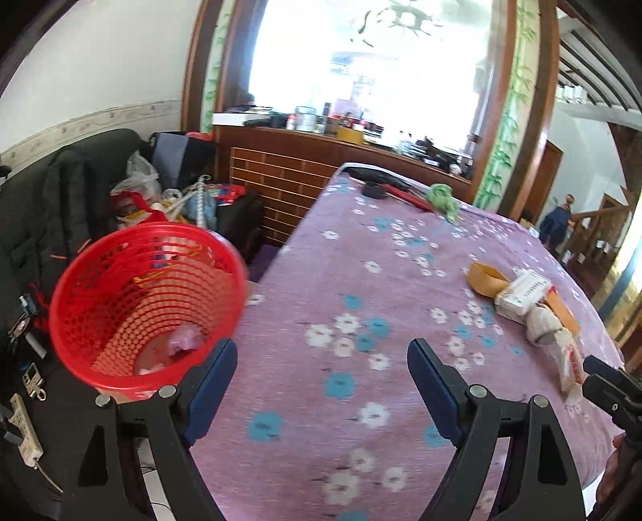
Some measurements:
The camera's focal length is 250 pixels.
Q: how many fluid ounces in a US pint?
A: 16 fl oz
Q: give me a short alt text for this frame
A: Gripper view of a cluttered room with a mirror
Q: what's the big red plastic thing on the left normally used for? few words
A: holding laundry or household items
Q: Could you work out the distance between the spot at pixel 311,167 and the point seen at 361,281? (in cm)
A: ~79.9 centimetres.
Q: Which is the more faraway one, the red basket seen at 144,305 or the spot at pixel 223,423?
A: The red basket seen at 144,305.
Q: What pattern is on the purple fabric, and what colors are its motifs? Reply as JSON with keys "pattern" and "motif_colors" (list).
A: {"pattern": "floral", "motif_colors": ["white", "blue"]}
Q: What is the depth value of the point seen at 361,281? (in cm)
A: ~29.9 centimetres.
